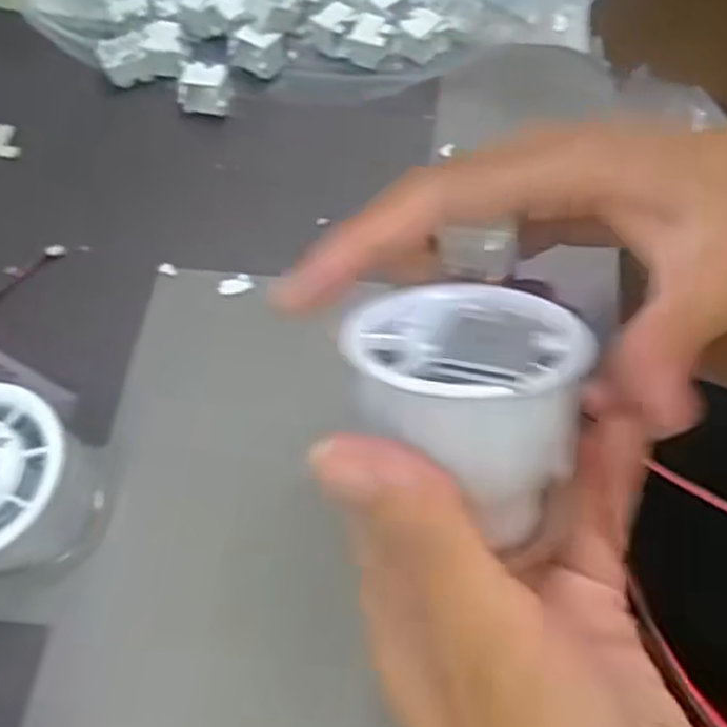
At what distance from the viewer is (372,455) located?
0.174 m

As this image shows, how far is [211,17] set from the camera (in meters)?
0.412

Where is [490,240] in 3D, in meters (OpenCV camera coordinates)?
(0.035, -0.034, 0.214)

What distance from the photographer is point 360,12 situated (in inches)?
15.54

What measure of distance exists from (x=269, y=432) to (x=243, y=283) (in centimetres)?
8.1

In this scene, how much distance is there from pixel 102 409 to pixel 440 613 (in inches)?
8.25

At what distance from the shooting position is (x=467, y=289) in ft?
0.720

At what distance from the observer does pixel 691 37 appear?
1.144m

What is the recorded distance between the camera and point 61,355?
36.3cm

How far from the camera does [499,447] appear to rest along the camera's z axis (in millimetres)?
183

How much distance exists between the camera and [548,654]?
17.3 centimetres

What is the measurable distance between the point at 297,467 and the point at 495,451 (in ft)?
0.437

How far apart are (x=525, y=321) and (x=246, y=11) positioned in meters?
0.267

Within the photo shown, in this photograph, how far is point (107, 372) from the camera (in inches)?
13.99

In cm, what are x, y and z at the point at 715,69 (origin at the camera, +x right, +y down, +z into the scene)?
(56.7, -47.3, 120.1)

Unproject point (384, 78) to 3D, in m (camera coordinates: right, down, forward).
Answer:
(0.012, -0.143, 0.396)
